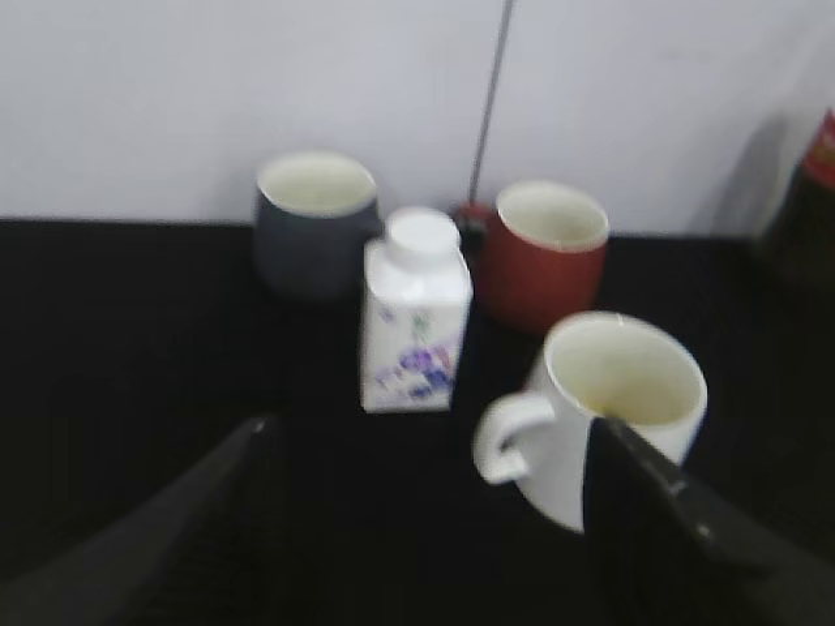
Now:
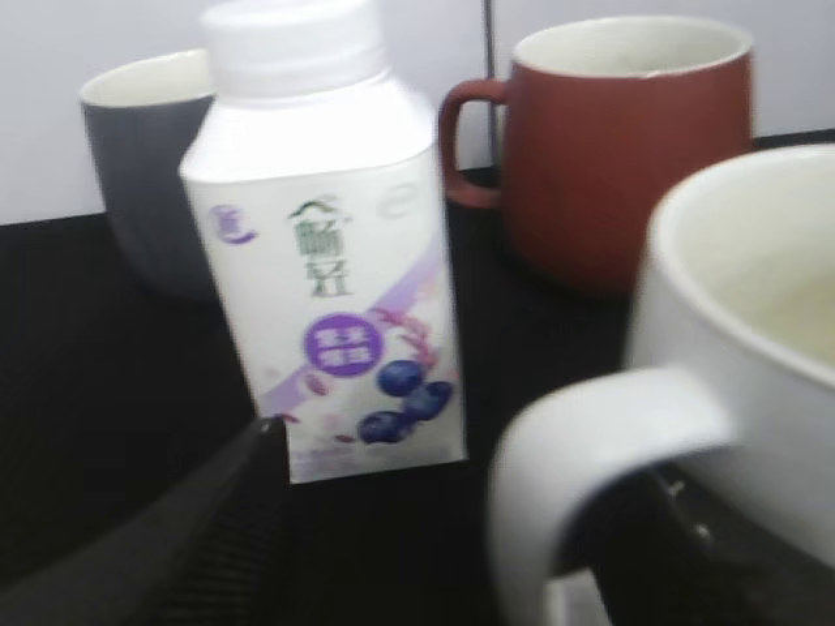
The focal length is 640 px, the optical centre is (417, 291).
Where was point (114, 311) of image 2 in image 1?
[254, 303]
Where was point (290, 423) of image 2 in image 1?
[383, 387]
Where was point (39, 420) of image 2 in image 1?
[238, 365]
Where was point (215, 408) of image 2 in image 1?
[329, 370]
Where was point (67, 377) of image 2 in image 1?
[243, 342]
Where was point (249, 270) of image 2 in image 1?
[389, 330]
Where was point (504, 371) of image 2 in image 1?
[468, 369]
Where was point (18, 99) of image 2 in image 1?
[172, 142]
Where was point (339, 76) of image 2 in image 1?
[441, 268]
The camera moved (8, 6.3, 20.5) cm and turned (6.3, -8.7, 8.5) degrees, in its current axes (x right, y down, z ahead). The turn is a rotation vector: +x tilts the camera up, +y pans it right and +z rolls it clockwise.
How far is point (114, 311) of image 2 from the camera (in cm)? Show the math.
Match in image 1: (254, 303)
Lens distortion: small
Without the rotation = (254, 303) rotated by (-6.3, 8.7, -8.5) degrees = (362, 389)
Shift in x = 362 - 114 = 248 px
Pixels from centre = 362 - 417 = -55 px
Depth = (focal length · move right - pixels from centre · move ahead) / shift = (640 · 8 - (-55) · 20.5) / 248 = (5120 - (-1127.5)) / 248 = 6247.5 / 248 = 25.2 cm
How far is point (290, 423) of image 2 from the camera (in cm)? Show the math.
Match in image 1: (383, 387)
Lens distortion: small
Without the rotation = (383, 387) rotated by (-6.3, 8.7, -8.5) degrees = (501, 458)
Shift in x = 501 - 290 = 211 px
Pixels from centre = 501 - 417 = 84 px
Depth = (focal length · move right - pixels from centre · move ahead) / shift = (640 · 8 - 84 · 20.5) / 211 = (5120 - 1722) / 211 = 3398 / 211 = 16.1 cm
